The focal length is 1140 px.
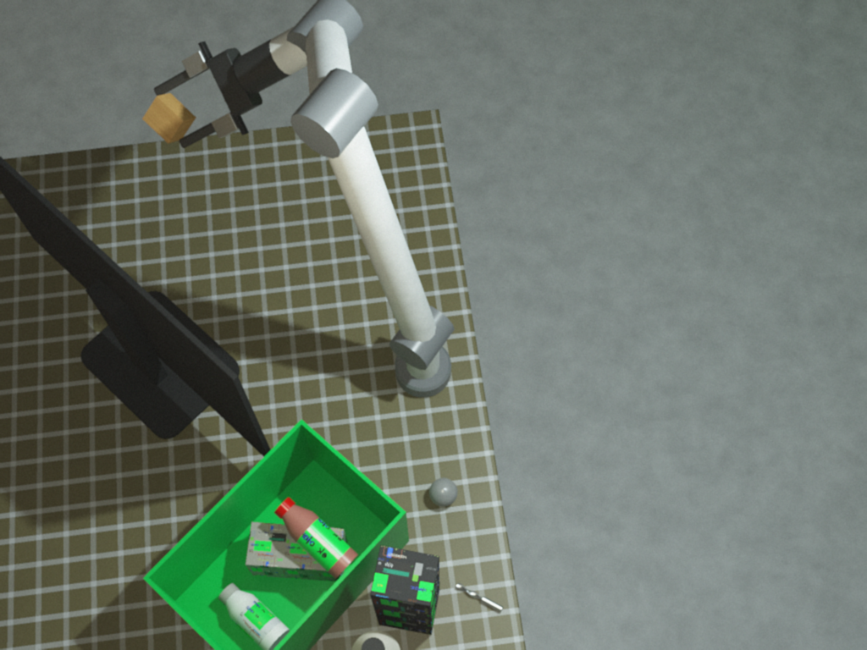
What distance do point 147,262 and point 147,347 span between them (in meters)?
0.253

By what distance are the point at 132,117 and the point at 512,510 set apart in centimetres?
149.8

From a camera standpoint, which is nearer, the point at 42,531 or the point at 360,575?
the point at 360,575

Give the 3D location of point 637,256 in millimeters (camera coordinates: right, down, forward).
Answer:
(528, -176, 2949)

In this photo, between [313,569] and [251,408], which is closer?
[251,408]

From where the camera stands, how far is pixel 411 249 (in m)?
1.910

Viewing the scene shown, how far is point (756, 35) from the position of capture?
3.234 meters

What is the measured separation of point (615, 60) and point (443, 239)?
1500mm

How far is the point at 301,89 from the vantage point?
316.8cm

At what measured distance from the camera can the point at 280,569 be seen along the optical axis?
1.628m

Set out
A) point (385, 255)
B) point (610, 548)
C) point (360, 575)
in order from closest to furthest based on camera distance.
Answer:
point (385, 255), point (360, 575), point (610, 548)

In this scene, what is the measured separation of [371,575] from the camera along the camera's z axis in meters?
1.651

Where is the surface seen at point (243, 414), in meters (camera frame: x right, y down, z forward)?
(-0.252, 0.118, 1.514)

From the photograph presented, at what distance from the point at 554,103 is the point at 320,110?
6.565 feet

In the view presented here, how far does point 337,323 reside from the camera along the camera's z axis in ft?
6.087

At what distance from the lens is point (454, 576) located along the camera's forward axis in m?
1.687

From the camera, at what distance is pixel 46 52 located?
3.225 metres
